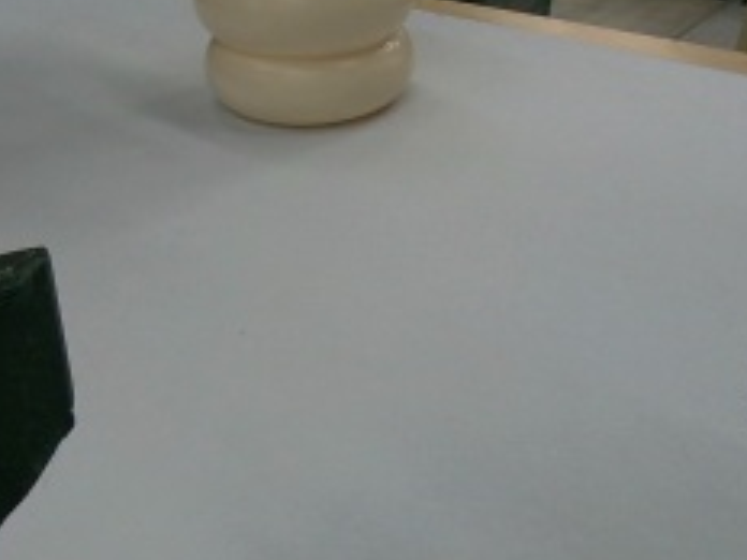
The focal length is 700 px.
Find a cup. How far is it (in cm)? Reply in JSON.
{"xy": [310, 8], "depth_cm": 29.1}
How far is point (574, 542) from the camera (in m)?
0.15
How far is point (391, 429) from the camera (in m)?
0.18
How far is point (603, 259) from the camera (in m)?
0.24
